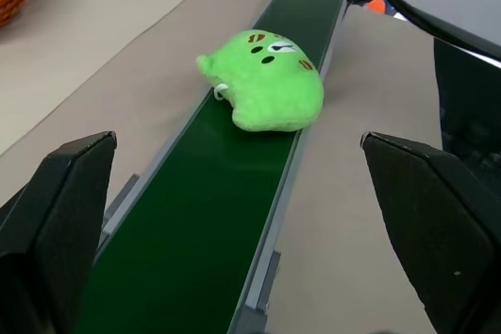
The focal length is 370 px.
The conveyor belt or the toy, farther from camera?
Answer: toy
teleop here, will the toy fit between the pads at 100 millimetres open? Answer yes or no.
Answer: Yes.
